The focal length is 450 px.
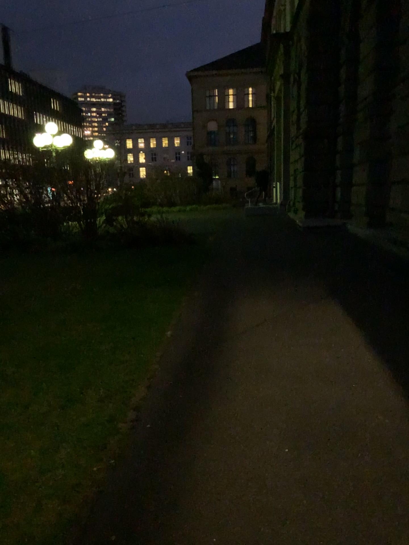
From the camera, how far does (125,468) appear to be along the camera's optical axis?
94.3 inches

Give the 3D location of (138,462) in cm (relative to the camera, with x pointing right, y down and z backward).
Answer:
(-35, 106, -245)

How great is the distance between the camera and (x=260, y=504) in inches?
82.2

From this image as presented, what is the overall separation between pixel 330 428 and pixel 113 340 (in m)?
2.28

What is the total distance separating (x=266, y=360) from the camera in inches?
147

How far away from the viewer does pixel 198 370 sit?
358 cm

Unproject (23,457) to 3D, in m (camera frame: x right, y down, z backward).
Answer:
(-0.98, 1.05, -2.47)

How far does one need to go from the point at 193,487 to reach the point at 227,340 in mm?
2024

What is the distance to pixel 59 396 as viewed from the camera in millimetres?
3193

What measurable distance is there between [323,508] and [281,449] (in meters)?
0.47

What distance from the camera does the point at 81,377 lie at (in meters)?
3.50

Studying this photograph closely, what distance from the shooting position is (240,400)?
3062mm

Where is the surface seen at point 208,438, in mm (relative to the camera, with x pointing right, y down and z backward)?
(30, 1003, -2631)

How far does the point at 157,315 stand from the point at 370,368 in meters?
2.36

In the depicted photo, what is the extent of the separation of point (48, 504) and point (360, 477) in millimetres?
1503

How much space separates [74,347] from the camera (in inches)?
162

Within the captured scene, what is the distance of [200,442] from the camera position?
259 centimetres
